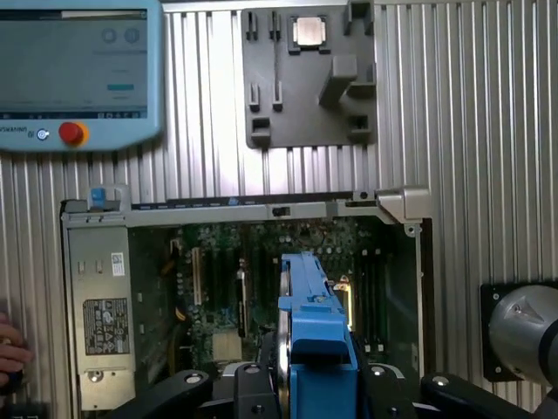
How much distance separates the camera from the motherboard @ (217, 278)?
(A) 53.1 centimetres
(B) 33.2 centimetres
(A) 53.1 centimetres

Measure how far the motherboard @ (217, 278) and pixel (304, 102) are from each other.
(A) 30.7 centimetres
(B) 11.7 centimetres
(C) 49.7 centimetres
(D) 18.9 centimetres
(A) 30.7 centimetres

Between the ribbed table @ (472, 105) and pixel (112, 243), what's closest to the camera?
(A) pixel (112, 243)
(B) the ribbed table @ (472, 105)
(A) pixel (112, 243)

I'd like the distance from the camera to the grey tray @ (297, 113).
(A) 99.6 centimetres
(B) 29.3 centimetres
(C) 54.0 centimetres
(C) 54.0 centimetres

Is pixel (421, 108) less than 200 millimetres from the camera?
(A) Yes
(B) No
(B) No

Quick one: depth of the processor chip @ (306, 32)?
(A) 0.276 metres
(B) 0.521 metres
(B) 0.521 metres

